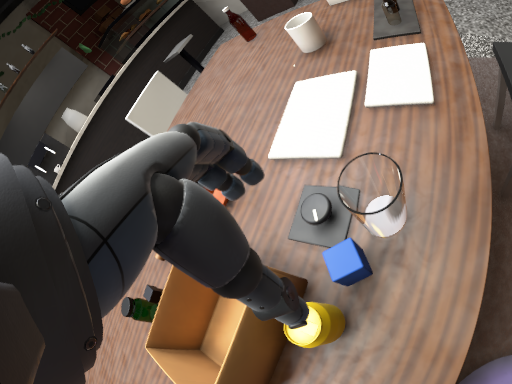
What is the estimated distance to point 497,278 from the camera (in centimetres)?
56.9

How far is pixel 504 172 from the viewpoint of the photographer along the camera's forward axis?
0.680 metres

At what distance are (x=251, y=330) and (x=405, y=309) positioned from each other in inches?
7.33

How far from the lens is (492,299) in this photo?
0.551 meters

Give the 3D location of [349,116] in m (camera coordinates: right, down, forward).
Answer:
(0.168, -0.136, 0.406)

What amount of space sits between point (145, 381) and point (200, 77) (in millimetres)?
1172

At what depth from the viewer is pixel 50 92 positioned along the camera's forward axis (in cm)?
274.7

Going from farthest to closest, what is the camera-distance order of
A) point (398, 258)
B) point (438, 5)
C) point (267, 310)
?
1. point (438, 5)
2. point (398, 258)
3. point (267, 310)

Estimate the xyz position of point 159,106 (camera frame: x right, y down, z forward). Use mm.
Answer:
(-636, -564, 1467)

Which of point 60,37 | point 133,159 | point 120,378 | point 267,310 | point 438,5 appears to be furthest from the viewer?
point 60,37

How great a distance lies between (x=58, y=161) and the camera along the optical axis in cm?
260.7

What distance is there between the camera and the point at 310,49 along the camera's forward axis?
1.881 feet

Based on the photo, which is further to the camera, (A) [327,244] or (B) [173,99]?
(B) [173,99]

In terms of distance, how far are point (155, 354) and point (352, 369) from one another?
28.3 cm

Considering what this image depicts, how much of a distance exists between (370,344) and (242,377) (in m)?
0.163

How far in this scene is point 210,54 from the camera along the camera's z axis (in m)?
3.828

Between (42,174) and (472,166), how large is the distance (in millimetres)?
3884

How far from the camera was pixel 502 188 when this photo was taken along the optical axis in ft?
2.129

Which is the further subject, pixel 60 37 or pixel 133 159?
pixel 60 37

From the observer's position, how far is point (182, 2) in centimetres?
337.6

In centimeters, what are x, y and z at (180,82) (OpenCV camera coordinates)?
(-125.0, -181.2, 365.9)

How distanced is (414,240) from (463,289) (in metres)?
0.093
